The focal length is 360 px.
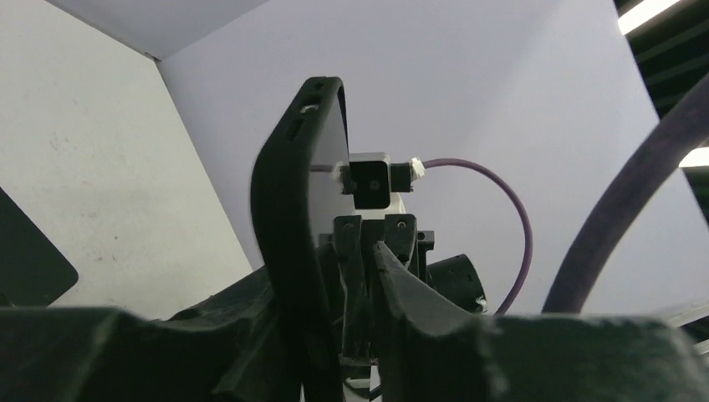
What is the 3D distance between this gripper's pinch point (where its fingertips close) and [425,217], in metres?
0.66

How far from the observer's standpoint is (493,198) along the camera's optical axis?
2.565 ft

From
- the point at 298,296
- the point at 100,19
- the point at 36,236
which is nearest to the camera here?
the point at 298,296

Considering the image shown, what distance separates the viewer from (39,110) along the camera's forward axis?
0.41 m

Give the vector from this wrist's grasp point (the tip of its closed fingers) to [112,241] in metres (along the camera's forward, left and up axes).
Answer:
(0.274, 0.279, -0.026)

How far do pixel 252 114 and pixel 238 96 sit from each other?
0.162 ft

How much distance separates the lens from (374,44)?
77.1 cm

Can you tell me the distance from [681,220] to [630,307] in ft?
0.72

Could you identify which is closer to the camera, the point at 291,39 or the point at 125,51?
the point at 125,51

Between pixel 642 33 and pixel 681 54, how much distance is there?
23.4cm

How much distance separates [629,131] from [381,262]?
2.923 feet

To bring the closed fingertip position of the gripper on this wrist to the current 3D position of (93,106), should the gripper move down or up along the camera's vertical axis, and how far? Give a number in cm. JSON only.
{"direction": "up", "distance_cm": 15.5}

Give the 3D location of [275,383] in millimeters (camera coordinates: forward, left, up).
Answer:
(80, 17, -39)

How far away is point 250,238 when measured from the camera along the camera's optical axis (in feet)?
2.57

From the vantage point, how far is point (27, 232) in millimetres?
323

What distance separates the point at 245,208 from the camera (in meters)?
0.79

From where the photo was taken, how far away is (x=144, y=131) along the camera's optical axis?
1.947ft

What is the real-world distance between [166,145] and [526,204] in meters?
0.72

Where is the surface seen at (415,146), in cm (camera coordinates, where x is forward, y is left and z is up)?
(77.3, -13.4, 12.5)

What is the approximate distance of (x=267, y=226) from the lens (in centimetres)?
7.3

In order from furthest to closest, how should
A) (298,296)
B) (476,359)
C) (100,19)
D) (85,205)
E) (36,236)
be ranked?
(100,19) > (85,205) > (36,236) > (298,296) > (476,359)

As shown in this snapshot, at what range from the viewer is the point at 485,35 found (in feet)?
2.50

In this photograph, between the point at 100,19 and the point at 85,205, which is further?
the point at 100,19

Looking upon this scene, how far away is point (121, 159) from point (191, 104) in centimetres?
33.1

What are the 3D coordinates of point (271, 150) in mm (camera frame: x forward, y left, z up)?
(77, 17, 12)

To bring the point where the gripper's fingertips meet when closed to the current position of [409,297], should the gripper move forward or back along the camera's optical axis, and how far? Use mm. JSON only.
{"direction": "back", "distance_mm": 63}
